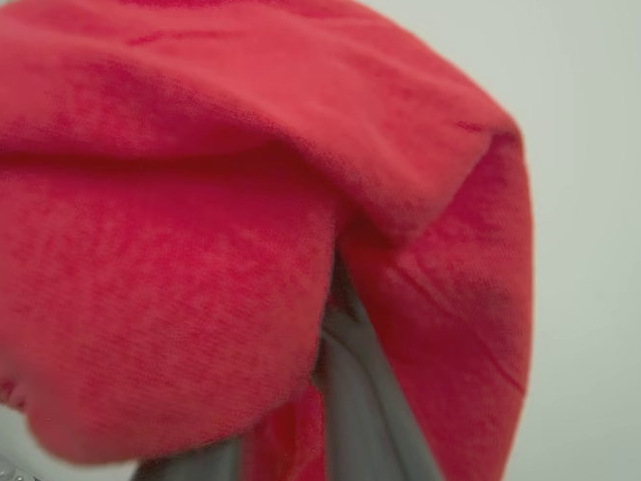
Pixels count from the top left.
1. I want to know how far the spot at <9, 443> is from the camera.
It's roughly 0.716m from the lens.
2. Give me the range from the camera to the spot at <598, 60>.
Maybe 0.505m.
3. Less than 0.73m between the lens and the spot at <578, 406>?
Yes.
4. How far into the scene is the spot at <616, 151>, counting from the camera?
The spot at <616, 151> sits about 0.513m away.
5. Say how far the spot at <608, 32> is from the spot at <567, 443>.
Somewhere around 0.429m.
